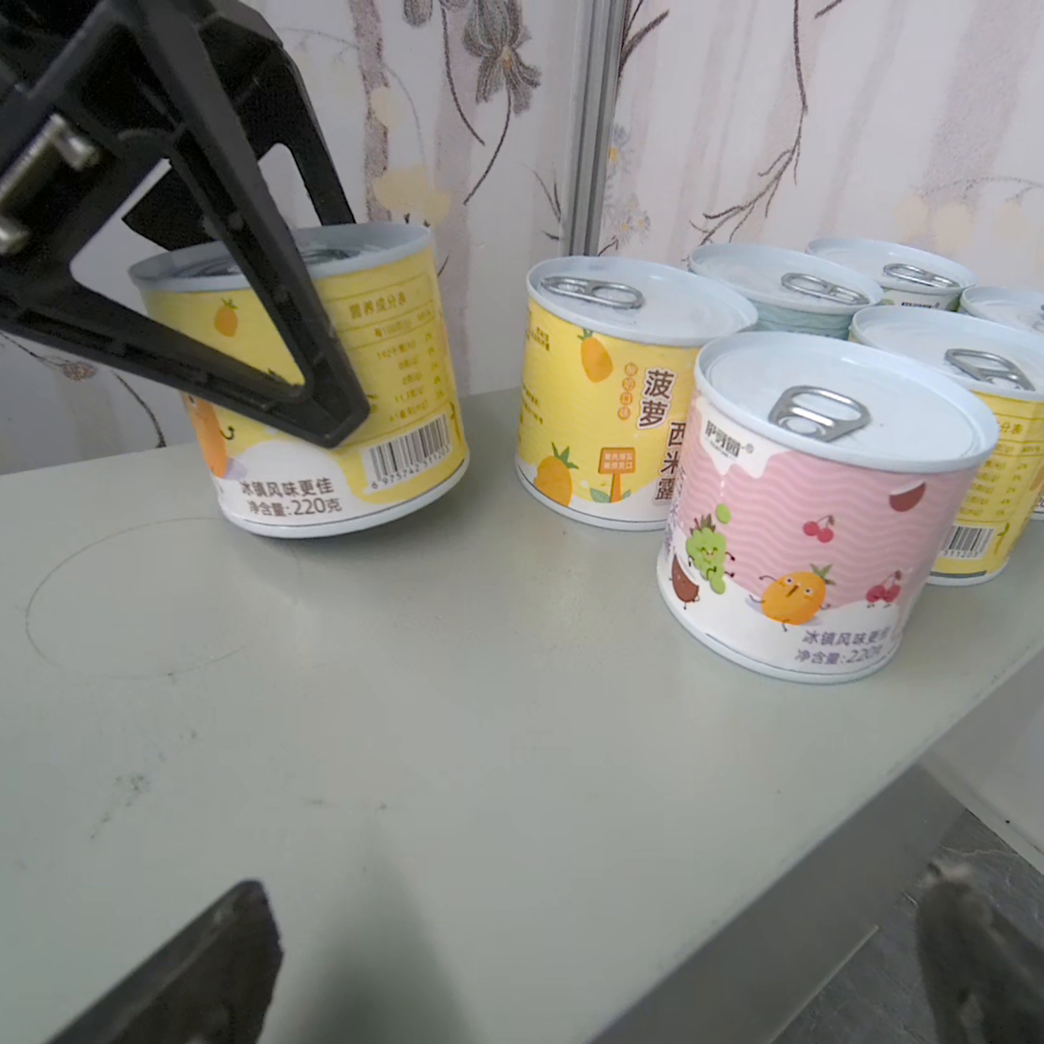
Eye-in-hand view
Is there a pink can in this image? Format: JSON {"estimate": true}
